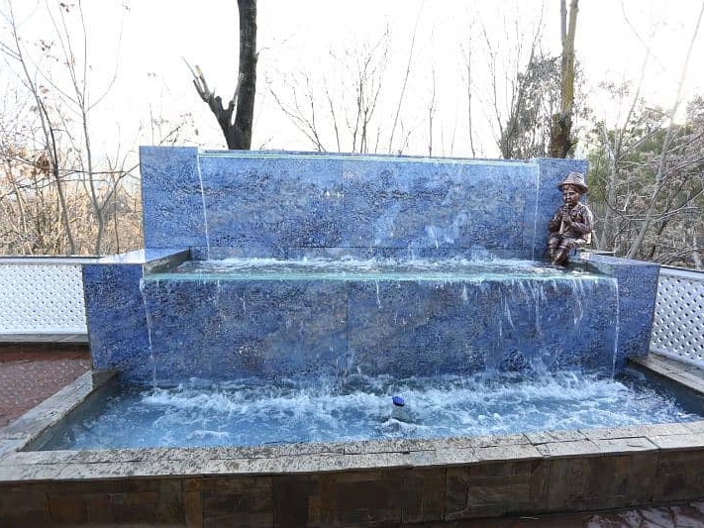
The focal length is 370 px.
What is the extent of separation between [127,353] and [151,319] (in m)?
0.34

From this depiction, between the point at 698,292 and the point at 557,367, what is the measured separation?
165 centimetres

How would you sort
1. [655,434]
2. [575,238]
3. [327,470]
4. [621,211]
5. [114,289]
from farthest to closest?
[621,211]
[575,238]
[114,289]
[655,434]
[327,470]

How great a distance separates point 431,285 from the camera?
10.1 ft

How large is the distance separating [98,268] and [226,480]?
6.77 feet

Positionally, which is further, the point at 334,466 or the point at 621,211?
the point at 621,211

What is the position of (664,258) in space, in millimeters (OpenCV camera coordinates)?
(7633, -144, 8912)

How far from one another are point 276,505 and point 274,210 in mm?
3254

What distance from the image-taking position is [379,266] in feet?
13.2

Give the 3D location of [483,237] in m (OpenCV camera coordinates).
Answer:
(1.65, -0.33, 4.62)

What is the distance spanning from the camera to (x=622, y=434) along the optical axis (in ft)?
6.71

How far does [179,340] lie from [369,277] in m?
1.60

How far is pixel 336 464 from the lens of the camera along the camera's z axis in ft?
5.83

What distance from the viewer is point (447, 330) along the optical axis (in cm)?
310

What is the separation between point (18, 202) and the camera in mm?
8765

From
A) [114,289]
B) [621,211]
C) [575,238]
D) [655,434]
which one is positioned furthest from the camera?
[621,211]

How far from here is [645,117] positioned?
8832 mm

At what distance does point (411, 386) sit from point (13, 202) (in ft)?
34.2

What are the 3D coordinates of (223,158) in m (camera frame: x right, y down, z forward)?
(-1.49, -1.23, 4.37)

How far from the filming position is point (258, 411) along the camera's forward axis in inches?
106

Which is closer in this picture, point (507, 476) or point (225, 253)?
point (507, 476)

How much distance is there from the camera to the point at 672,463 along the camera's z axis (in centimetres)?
196
